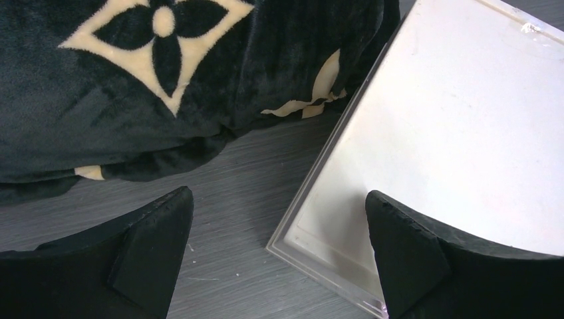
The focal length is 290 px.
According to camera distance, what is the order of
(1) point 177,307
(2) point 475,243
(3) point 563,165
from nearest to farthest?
(2) point 475,243 → (3) point 563,165 → (1) point 177,307

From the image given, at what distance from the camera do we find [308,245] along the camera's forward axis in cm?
14.1

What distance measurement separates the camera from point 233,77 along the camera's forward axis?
0.937 ft

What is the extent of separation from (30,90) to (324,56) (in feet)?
0.877

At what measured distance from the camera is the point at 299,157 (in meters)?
0.410

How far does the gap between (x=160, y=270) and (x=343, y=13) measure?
0.889ft

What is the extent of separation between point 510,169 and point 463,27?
101 millimetres

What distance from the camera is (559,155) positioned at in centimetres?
17.4

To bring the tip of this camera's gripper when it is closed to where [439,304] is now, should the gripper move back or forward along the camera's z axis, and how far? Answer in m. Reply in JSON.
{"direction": "back", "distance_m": 0.070}

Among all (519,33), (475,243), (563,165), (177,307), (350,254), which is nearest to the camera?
(475,243)

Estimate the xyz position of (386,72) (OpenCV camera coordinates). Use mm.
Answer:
(64, -54, 176)

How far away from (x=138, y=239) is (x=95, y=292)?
2.2 cm

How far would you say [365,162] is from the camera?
0.519 ft

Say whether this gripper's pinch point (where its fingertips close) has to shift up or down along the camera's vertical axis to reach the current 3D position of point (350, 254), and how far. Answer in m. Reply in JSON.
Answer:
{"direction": "down", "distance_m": 0.028}

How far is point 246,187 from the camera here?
0.389 meters

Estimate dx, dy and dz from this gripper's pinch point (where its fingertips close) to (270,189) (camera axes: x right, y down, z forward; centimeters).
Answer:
(-1.3, 2.0, 24.1)

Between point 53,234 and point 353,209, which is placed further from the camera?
point 53,234

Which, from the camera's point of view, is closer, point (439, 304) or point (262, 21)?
point (439, 304)

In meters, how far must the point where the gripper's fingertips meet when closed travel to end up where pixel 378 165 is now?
0.059

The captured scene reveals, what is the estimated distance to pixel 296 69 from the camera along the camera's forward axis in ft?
0.996

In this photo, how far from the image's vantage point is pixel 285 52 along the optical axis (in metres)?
0.283

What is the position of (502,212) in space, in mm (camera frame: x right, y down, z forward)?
(123, 28, 159)

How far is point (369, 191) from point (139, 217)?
111 mm

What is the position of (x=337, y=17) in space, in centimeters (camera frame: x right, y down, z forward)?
(5.4, -13.9, 27.6)

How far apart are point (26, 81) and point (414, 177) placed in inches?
11.79

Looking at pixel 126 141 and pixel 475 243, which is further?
pixel 126 141

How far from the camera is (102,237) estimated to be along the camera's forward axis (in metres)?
0.082
